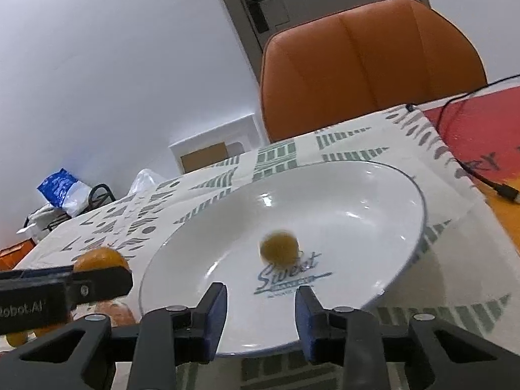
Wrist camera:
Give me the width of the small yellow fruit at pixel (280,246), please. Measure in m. About 0.028 metres.
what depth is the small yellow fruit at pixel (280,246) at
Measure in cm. 26.7 centimetres from the camera.
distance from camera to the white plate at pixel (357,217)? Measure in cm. The camera is 27.6 centimetres from the white plate at pixel (357,217).
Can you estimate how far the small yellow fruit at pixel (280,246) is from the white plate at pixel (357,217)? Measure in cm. It's about 6.4 centimetres.
